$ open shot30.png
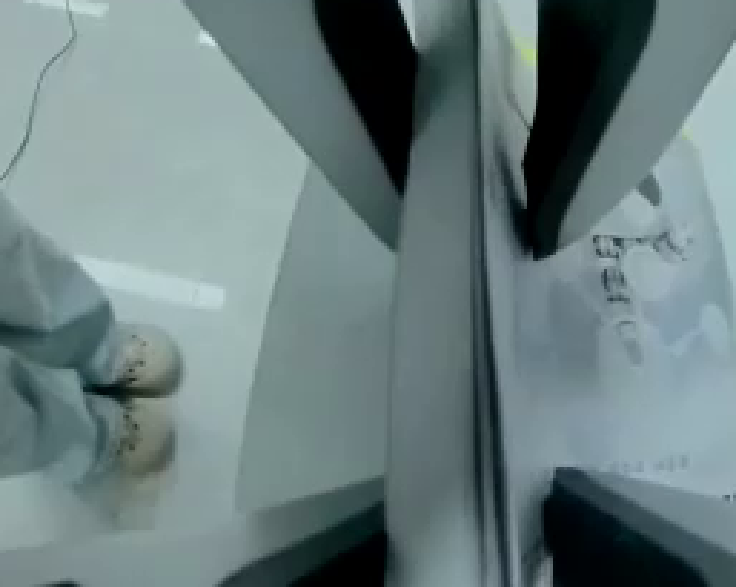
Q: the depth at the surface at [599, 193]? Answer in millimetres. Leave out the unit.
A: 83
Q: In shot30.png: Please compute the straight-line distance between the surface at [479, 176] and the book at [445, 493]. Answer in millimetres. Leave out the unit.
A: 58
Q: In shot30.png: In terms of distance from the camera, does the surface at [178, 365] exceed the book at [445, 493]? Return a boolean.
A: True
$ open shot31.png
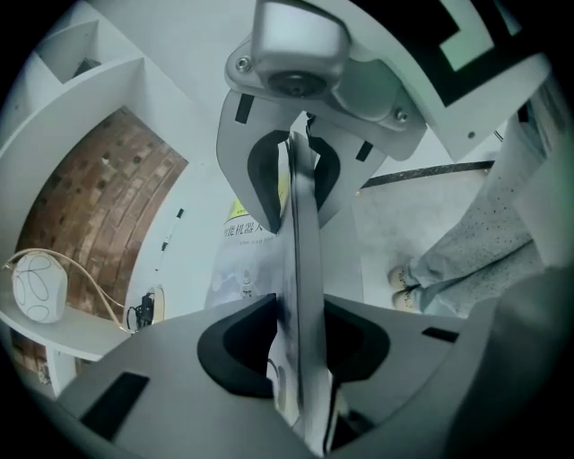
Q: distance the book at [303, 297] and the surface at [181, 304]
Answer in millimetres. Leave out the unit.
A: 280
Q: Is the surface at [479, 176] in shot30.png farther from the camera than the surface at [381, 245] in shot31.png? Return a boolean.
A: False
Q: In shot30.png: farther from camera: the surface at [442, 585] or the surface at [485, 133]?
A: surface at [485, 133]
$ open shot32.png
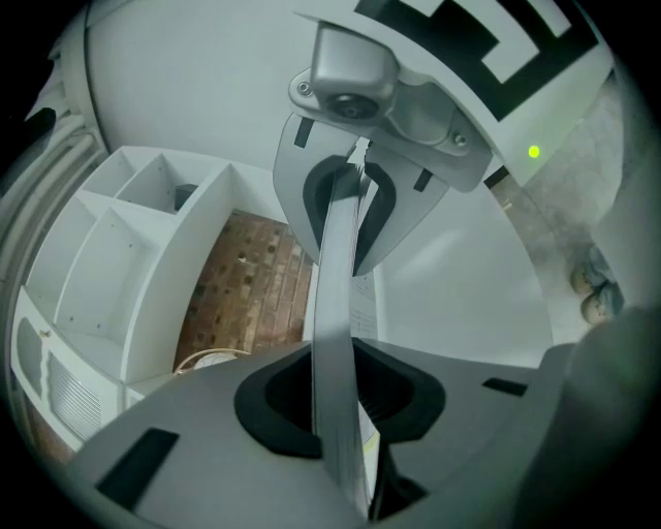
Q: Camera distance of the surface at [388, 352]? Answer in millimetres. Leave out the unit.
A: 76
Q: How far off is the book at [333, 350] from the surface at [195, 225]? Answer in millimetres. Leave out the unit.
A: 519
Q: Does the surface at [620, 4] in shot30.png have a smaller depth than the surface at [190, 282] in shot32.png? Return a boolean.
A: True
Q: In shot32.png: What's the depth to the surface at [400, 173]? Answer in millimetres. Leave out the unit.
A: 67
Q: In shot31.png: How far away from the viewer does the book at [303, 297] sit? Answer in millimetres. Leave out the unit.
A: 59
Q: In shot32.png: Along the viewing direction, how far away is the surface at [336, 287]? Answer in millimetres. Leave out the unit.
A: 96
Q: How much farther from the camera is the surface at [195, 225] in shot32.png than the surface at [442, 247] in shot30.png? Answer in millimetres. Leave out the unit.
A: 291
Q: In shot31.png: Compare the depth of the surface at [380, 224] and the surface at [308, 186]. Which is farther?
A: surface at [380, 224]
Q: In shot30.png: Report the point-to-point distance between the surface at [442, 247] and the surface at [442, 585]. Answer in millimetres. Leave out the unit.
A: 57
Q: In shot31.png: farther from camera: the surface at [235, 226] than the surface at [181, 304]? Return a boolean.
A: False
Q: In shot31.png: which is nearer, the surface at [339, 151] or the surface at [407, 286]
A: surface at [339, 151]
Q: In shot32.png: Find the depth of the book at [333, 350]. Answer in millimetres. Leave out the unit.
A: 75
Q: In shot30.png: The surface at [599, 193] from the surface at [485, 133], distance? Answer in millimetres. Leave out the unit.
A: 31
